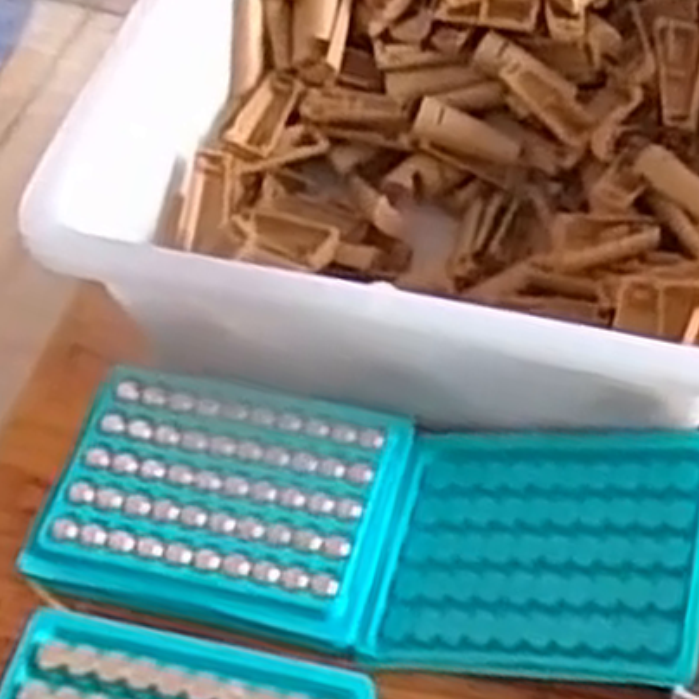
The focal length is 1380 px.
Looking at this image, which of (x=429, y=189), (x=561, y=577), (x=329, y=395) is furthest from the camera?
(x=429, y=189)

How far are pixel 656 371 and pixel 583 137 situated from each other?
15.4cm

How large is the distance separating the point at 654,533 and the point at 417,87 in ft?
0.81

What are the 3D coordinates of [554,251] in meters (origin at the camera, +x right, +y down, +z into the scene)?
(0.088, -0.042, 0.587)

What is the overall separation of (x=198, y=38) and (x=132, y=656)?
0.878 ft

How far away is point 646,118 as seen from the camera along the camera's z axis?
616 mm

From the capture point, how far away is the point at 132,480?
1.845 ft

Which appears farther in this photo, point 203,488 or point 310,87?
point 310,87

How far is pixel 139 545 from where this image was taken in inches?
21.42

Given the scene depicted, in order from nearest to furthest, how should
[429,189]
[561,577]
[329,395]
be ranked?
1. [561,577]
2. [329,395]
3. [429,189]

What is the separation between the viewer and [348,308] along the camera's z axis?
0.55m

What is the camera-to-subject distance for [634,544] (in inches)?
19.93

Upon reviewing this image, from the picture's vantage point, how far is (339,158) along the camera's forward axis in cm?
64.7

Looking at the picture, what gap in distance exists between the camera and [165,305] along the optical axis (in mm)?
552

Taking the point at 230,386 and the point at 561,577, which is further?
the point at 230,386

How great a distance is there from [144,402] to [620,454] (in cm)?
19.2

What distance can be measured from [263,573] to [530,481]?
0.11 metres

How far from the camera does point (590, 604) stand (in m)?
0.50

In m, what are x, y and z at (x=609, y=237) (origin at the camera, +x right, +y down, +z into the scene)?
(0.113, -0.048, 0.592)

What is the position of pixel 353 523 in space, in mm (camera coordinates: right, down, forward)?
(2, 66, 540)

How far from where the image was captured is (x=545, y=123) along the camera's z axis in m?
0.61

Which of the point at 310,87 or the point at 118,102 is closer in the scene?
the point at 118,102

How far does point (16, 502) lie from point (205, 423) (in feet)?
0.31
